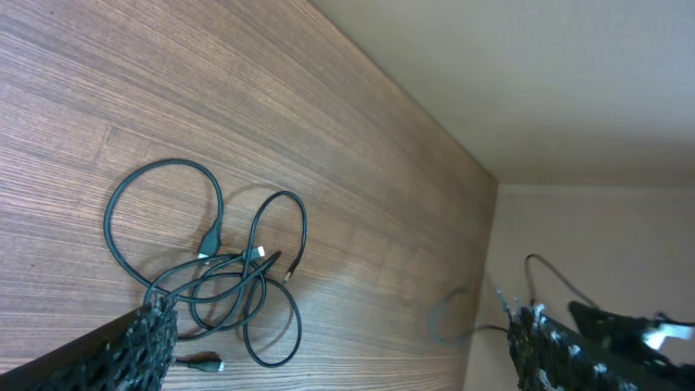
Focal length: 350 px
The spot at pixel x=204, y=163 appears at a camera distance of 16in.
The camera is separated from the spot at pixel x=114, y=126 by 14in.
In this photo, of the spot at pixel x=52, y=284 and the spot at pixel x=512, y=125, the one closer to the camera is the spot at pixel x=52, y=284.
Measured from the camera, the spot at pixel x=22, y=134 sits behind the spot at pixel x=112, y=376 by 9in.
